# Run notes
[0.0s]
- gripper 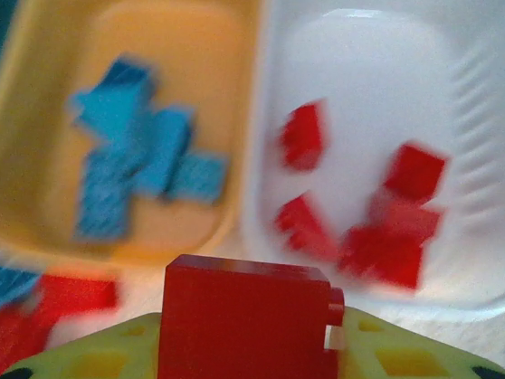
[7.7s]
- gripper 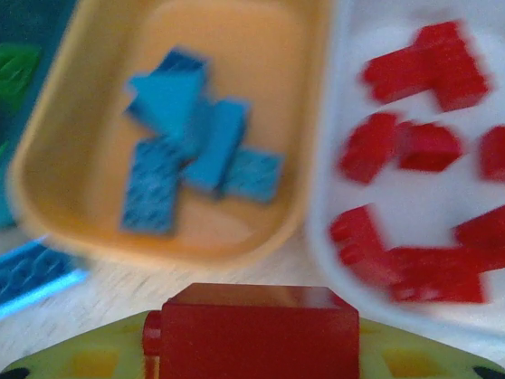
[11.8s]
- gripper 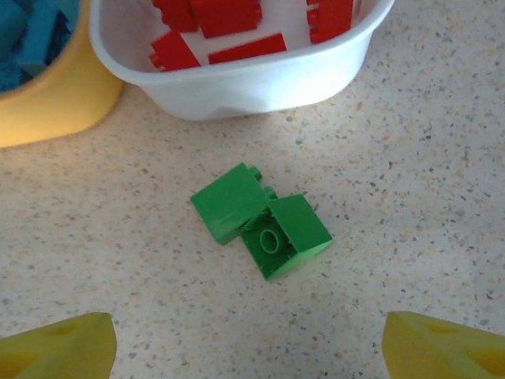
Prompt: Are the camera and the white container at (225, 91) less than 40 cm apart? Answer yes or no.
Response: Yes.

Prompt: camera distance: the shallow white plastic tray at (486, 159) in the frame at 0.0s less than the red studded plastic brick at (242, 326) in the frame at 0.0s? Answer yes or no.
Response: No.

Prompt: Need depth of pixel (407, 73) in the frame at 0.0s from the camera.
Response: Looking through the camera, pixel (407, 73) in the frame at 0.0s is about 29.1 cm away.

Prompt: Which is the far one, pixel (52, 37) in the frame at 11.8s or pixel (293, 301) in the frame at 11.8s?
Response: Comparing pixel (293, 301) in the frame at 11.8s and pixel (52, 37) in the frame at 11.8s, the more distant object is pixel (52, 37) in the frame at 11.8s.

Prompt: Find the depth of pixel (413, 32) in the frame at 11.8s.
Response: Pixel (413, 32) in the frame at 11.8s lies at roughly 23.3 cm from the camera.

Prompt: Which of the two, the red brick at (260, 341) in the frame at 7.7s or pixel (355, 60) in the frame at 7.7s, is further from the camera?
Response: Ranking the red brick at (260, 341) in the frame at 7.7s and pixel (355, 60) in the frame at 7.7s by depth, the farther comes out as pixel (355, 60) in the frame at 7.7s.

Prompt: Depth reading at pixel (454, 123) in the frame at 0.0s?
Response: Pixel (454, 123) in the frame at 0.0s sits 27.6 cm from the camera.

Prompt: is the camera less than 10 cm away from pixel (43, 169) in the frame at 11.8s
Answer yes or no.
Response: No.

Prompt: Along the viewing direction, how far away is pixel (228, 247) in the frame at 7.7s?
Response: Looking through the camera, pixel (228, 247) in the frame at 7.7s is about 23.3 cm away.

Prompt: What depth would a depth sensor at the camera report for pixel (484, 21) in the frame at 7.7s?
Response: The range from the camera to pixel (484, 21) in the frame at 7.7s is 27.1 cm.

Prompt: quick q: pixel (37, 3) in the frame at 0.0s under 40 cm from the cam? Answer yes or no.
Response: Yes.

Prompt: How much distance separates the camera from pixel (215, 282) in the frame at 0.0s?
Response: The camera sees pixel (215, 282) in the frame at 0.0s at a depth of 7.9 cm.

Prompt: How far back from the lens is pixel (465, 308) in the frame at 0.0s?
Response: Judging by eye, pixel (465, 308) in the frame at 0.0s is 17.9 cm from the camera.

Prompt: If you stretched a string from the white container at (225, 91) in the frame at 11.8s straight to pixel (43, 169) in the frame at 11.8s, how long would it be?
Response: The estimated distance from pixel (43, 169) in the frame at 11.8s to the white container at (225, 91) in the frame at 11.8s is 15.3 cm.

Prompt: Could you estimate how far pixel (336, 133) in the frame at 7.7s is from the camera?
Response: Pixel (336, 133) in the frame at 7.7s has a depth from the camera of 26.2 cm.

